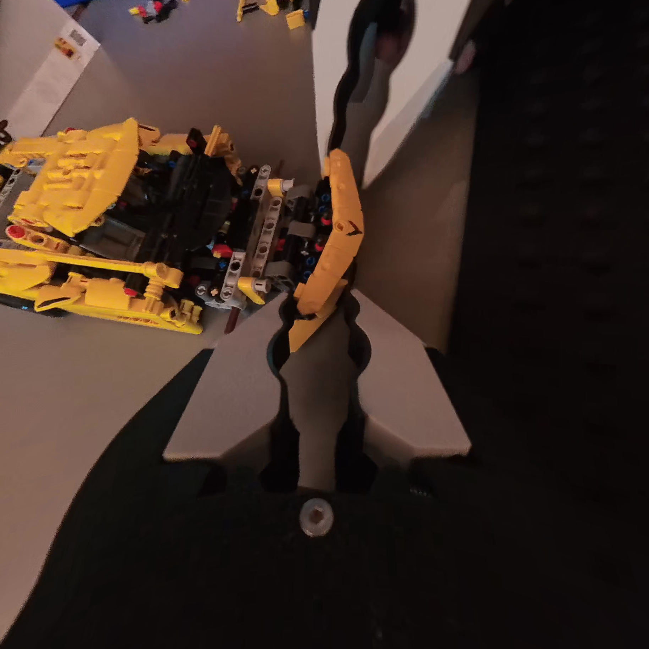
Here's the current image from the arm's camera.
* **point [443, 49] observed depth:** 12 cm.
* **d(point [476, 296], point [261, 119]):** 22 cm.
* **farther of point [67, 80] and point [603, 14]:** Point [67, 80].
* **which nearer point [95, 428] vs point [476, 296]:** Point [476, 296].
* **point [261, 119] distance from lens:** 23 cm.
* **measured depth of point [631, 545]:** 9 cm.
